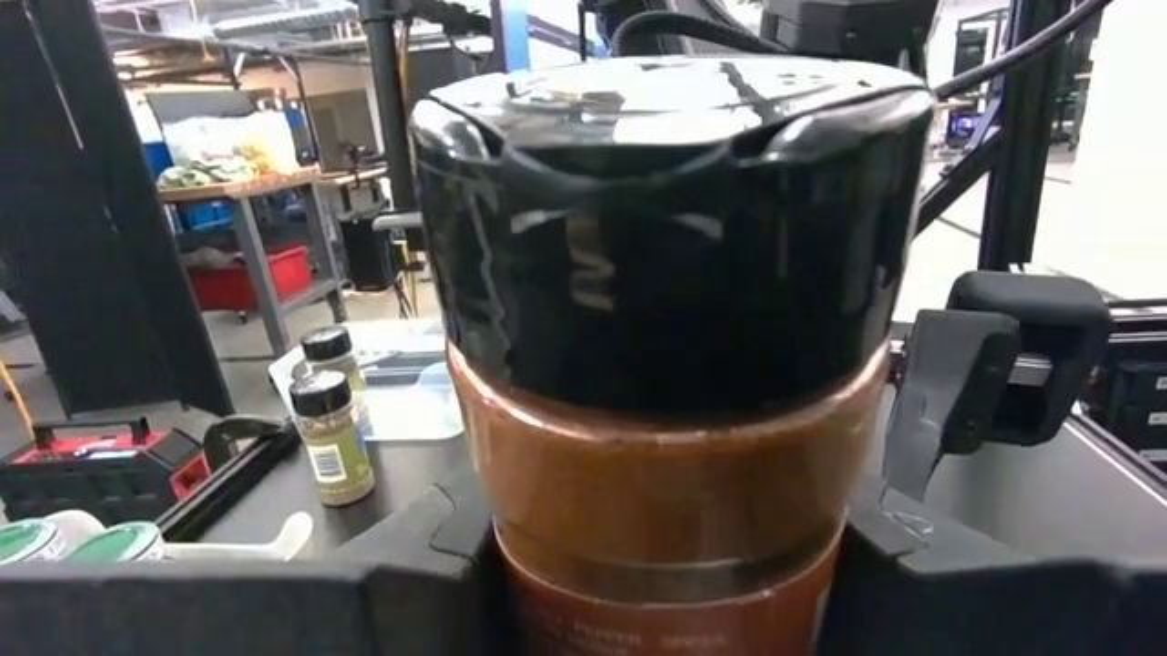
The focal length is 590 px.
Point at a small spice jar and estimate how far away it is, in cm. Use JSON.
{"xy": [321, 392], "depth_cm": 45.9}
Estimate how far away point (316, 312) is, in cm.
344.8
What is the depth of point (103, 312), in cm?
253.0
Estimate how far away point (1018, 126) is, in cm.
53.2
